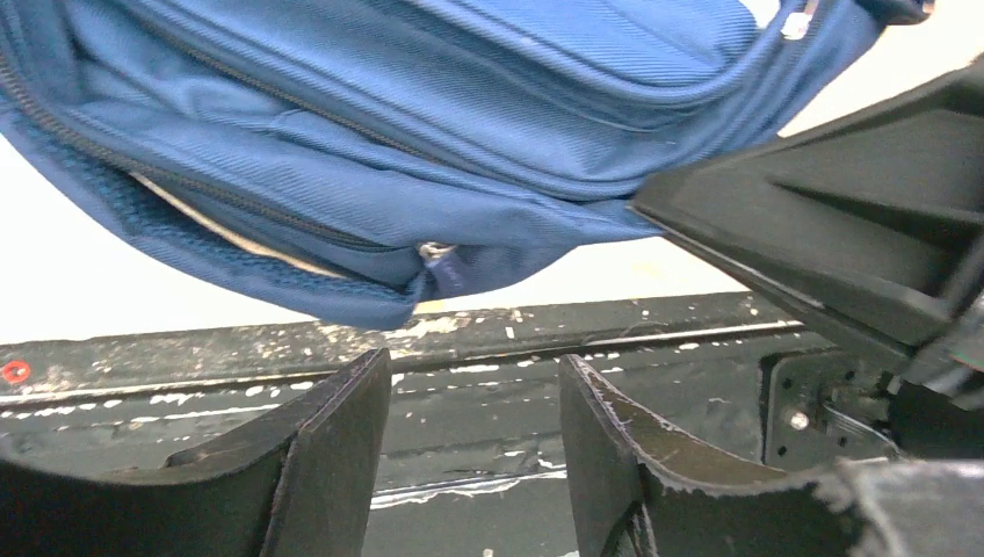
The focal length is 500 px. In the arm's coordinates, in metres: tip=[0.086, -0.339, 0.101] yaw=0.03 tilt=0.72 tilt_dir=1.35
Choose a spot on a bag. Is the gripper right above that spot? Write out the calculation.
Bag: at (356, 156)
Going straight down, the gripper lands at: (440, 302)
Gap right in the image ≈ -0.032 m
Gap up in the image ≈ 0.060 m
Image right, in the arm's axes = (cos(yaw), sin(yaw)) = (cos(0.03), sin(0.03)) = (1.000, 0.030)
Image up, in the arm's axes = (-sin(yaw), cos(yaw)) = (-0.030, 1.000)
Move = gap right × image right + gap up × image up = -0.032 × (1.000, 0.030) + 0.060 × (-0.030, 1.000) = (-0.034, 0.059) m
Target = tip + move = (0.086, -0.339) + (-0.034, 0.059) = (0.052, -0.280) m
Distance to move = √((-0.034)² + 0.059²) = 0.068 m
Lined up (within 0.02 m)? 0.068 ≥ 0.02, so no
